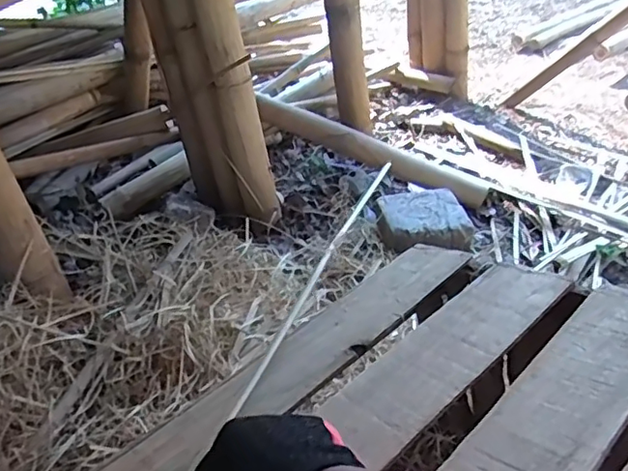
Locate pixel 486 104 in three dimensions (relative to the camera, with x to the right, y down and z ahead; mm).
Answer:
(603, -456, 1971)

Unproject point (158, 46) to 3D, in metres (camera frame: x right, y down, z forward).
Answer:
(-0.355, -0.432, 1.313)

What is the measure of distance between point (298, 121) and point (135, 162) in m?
0.543

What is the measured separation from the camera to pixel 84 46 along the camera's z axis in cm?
190.6

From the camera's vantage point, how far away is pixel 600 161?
1.566 metres

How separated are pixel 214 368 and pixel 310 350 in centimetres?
38.9

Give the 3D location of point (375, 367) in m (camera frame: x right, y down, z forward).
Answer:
(0.059, 0.126, 0.550)

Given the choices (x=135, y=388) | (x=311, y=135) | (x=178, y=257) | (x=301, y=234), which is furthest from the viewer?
(x=311, y=135)

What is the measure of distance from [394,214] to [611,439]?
0.920 m

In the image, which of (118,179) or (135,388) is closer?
(135,388)

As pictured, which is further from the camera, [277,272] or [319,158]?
[319,158]

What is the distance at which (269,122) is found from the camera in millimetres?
1651

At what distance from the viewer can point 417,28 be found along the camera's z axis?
77.56 inches

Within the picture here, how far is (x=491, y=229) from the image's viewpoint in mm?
1376

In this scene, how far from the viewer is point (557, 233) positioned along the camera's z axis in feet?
4.371

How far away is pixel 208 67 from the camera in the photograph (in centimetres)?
123.3

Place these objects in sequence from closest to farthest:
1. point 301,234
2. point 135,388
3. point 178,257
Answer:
point 135,388 < point 178,257 < point 301,234

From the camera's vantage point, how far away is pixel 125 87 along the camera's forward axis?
5.924 feet

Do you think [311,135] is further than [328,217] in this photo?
Yes

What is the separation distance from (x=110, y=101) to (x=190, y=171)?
0.520 m

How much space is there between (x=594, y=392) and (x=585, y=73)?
80.12 inches

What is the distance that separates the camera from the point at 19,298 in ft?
3.448

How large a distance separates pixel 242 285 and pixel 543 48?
1.902 m
